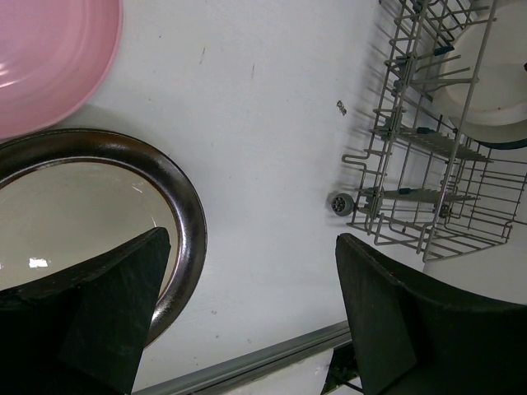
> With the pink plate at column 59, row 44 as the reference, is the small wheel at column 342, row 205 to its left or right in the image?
right
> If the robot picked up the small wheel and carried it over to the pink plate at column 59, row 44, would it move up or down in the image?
up
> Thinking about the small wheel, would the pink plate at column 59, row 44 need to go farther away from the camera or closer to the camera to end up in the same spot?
farther
